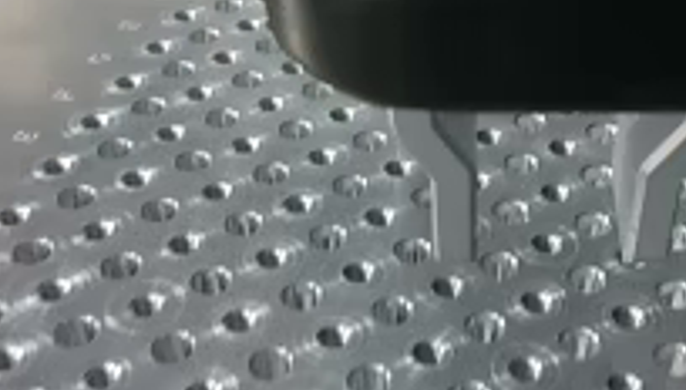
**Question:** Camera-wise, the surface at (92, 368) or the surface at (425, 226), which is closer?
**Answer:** the surface at (92, 368)

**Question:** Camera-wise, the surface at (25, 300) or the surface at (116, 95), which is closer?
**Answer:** the surface at (25, 300)

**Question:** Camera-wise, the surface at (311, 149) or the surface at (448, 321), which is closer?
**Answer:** the surface at (448, 321)

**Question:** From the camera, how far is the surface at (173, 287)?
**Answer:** 8.9 in

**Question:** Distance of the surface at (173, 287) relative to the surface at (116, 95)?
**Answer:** 3.2 in

